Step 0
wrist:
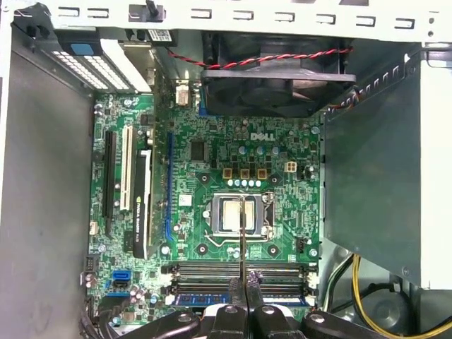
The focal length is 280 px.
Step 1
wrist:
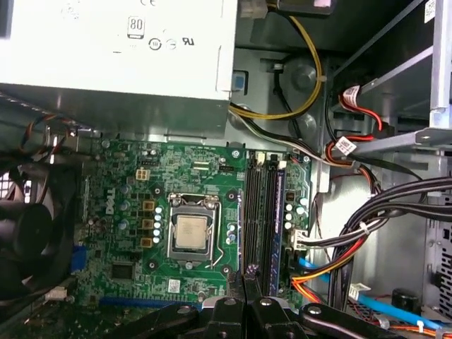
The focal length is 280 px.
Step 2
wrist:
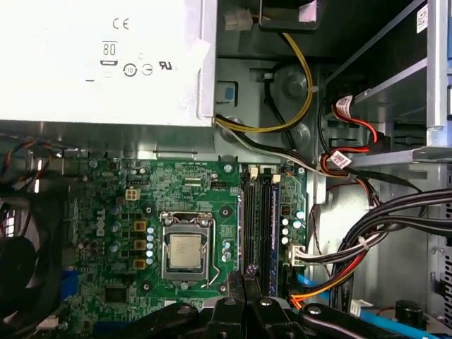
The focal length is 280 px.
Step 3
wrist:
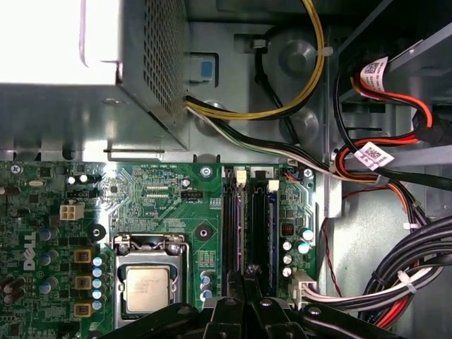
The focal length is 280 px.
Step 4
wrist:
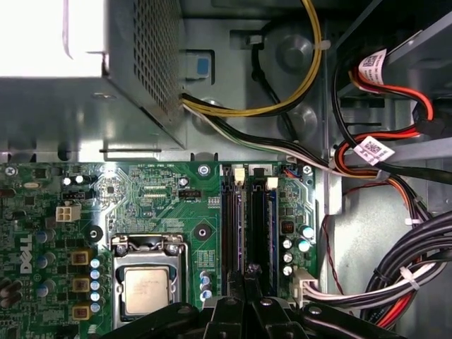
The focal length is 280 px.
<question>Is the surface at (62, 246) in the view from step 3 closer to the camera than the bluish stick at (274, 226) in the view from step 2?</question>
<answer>Yep.</answer>
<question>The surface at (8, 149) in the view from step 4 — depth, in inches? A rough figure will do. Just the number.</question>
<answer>7</answer>
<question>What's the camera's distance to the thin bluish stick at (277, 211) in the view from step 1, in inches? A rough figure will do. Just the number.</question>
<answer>11</answer>
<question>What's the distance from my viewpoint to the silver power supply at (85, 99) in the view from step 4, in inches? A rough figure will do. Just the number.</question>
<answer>3</answer>
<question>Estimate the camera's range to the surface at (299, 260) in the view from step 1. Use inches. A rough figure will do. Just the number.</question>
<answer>10</answer>
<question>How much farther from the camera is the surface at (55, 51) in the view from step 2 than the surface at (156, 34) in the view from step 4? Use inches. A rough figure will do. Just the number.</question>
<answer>1</answer>
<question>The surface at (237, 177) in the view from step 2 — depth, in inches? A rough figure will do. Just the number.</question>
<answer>11</answer>
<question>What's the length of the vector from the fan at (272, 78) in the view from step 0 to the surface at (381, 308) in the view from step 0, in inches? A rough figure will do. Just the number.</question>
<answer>12</answer>
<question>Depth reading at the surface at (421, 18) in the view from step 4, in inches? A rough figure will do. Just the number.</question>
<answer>5</answer>
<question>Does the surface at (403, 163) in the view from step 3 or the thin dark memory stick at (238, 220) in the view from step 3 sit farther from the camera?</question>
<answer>thin dark memory stick at (238, 220) in the view from step 3</answer>
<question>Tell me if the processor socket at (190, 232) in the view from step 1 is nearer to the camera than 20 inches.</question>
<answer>Yep.</answer>
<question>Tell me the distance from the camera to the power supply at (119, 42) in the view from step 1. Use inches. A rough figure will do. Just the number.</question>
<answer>6</answer>
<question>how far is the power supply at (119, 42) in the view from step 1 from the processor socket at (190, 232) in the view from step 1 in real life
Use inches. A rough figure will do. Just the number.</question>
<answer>7</answer>
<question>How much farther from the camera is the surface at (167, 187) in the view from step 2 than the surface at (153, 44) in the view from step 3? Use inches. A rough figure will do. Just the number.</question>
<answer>7</answer>
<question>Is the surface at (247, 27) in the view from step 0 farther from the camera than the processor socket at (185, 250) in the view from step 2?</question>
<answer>Nope.</answer>
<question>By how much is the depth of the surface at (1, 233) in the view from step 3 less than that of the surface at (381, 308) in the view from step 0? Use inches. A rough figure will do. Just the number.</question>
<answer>5</answer>
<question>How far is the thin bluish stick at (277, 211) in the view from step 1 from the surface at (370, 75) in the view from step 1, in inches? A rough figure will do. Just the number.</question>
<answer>6</answer>
